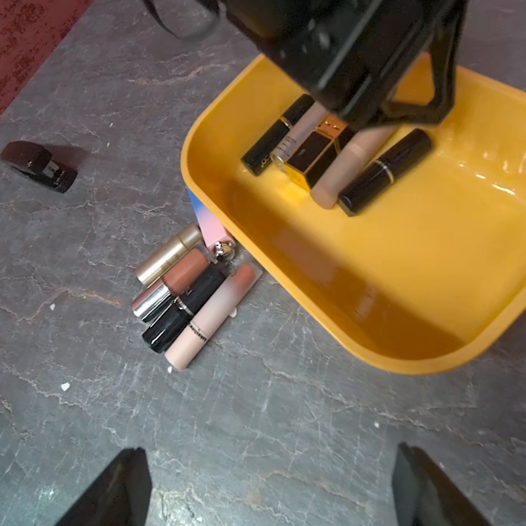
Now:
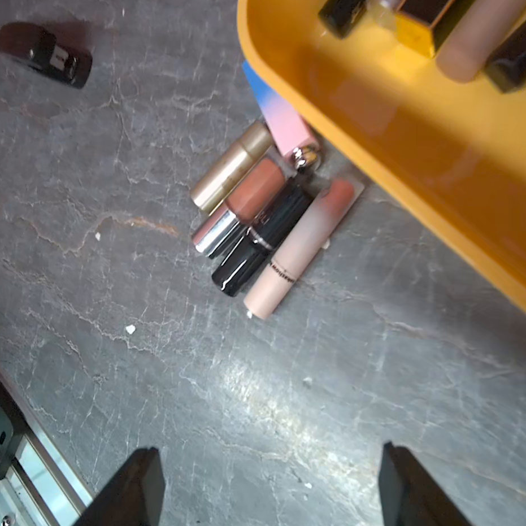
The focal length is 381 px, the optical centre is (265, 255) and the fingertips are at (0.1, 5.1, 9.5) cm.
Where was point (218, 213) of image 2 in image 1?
[154, 286]
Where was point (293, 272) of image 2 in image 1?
[206, 332]
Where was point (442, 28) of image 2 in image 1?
[312, 176]
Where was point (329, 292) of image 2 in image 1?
[232, 350]
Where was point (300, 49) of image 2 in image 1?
[228, 180]
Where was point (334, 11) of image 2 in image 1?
[249, 159]
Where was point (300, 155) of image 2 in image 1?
[219, 246]
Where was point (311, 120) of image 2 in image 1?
[226, 226]
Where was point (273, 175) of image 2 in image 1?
[199, 260]
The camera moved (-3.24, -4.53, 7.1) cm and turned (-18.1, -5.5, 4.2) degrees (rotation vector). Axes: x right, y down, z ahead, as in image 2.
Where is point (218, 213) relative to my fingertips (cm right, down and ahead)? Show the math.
Same point in image 1: (154, 286)
Lens distortion: small, but non-square pixels can throw off triangulation
Depth ~ 23.8 cm
Right of the camera ~ -3.0 cm
Down from the camera ~ -2.4 cm
Offset = (right, down, depth) - fingertips = (-3.0, -2.4, 23.8) - (0.1, 5.1, 9.5) = (-3.1, -7.5, 14.3) cm
Would closing now pinch that exact spot? no
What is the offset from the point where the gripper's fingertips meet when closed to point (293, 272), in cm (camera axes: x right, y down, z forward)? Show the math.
Same point in image 1: (206, 332)
Lens distortion: small, but non-square pixels can throw off triangulation
Depth ~ 21.7 cm
Right of the camera = (x - centre x) * depth / focal length = (293 - 265) * 21.7 / 381 = 1.6 cm
Down from the camera = (y - centre y) * depth / focal length = (272 - 255) * 21.7 / 381 = 1.0 cm
Offset = (right, down, depth) - fingertips = (1.6, 1.0, 21.7) - (0.1, 5.1, 9.5) = (1.5, -4.1, 12.2) cm
Would closing now pinch that exact spot? no
